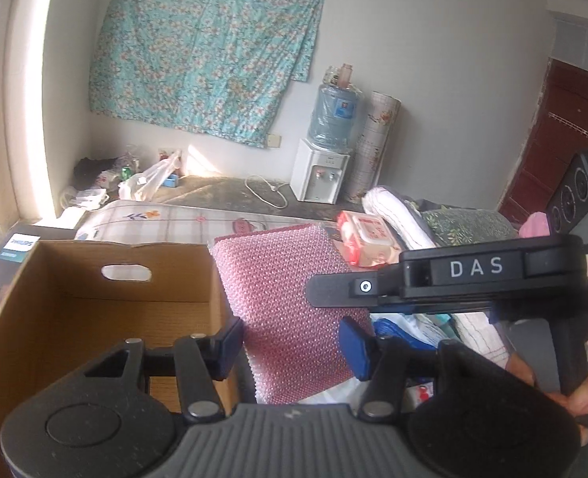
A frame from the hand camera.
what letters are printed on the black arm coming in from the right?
DAS

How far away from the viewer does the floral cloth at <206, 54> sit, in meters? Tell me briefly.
Estimated at 1.50 m.

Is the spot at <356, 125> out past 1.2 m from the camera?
yes

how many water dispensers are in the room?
Just one

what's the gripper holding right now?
A pink textured cloth

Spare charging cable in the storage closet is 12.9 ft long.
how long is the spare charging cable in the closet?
The spare charging cable is 12.9 ft long.

